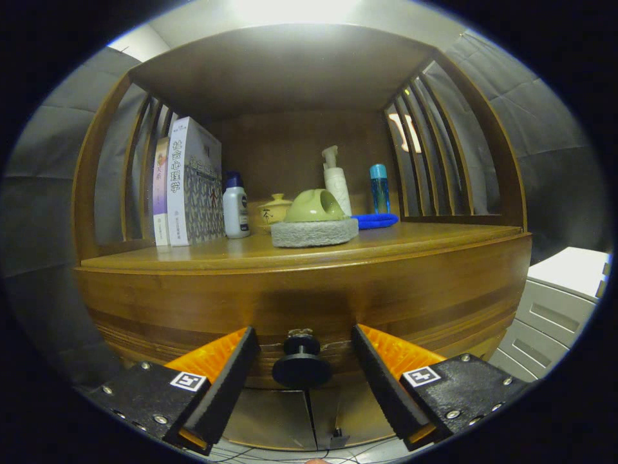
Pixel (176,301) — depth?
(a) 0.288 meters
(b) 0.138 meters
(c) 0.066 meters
(b) 0.138 meters
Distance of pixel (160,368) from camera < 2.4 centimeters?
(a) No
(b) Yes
(a) No
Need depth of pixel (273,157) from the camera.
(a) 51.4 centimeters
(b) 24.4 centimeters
(a) 51.4 centimeters
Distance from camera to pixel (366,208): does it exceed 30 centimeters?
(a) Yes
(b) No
(a) Yes
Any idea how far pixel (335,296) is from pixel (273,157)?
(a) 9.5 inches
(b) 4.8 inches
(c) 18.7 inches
(c) 18.7 inches
